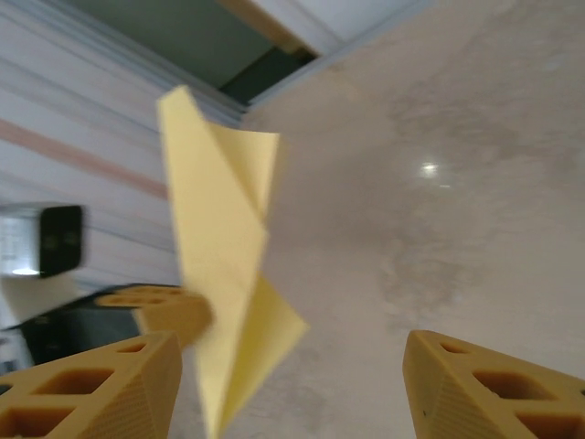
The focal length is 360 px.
Would you say the point at (x=436, y=250) is behind the point at (x=218, y=377), depth-wise, from the camera's view? (Y/N)

Y

Please report the distance between the lens and the point at (x=409, y=50).

about 45.7 cm

Between the point at (x=218, y=377) and the point at (x=436, y=250), how far is it?

about 22.6 cm

Estimate the camera's range to the point at (x=474, y=302).

about 29.2 cm

dist the point at (x=55, y=346) to the point at (x=154, y=222)?

about 59.4 cm

Estimate the camera's range to the point at (x=93, y=322).

about 19.3 cm

I need the actual distance from the point at (x=93, y=322) to the point at (x=474, y=302), not the on-screen one.

about 27.5 cm

